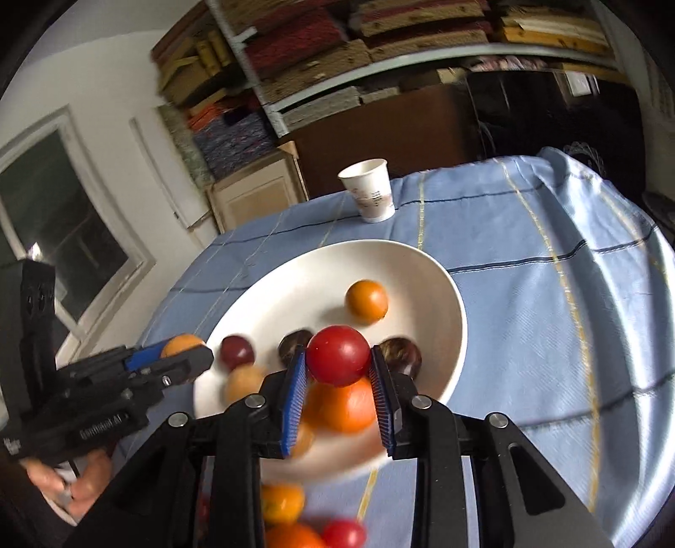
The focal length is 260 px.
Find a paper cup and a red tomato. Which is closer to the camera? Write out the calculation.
Paper cup: at (366, 179), depth ≈ 33.7 cm
Red tomato: at (338, 353), depth ≈ 10.9 cm
Comparison: 10.9 < 33.7
Answer: red tomato
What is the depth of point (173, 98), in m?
1.046
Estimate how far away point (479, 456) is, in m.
0.061
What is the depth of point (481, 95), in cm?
70.5
